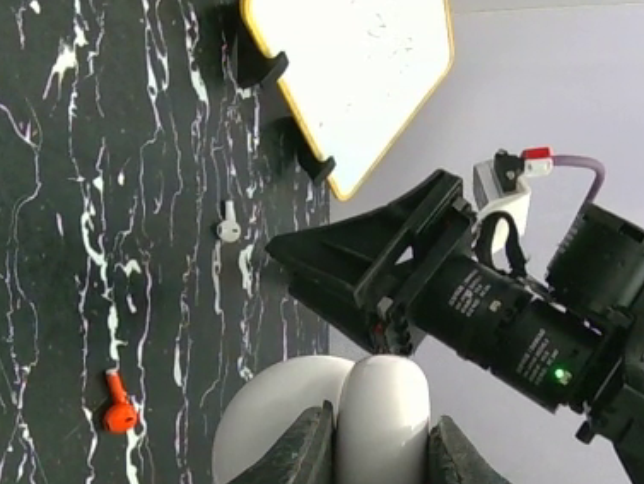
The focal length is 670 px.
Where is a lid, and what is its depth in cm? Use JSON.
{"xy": [263, 418], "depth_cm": 15.6}
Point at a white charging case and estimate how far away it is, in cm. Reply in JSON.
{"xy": [378, 479], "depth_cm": 13.0}
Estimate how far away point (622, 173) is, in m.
0.744
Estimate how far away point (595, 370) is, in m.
0.393
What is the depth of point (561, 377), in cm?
38.9
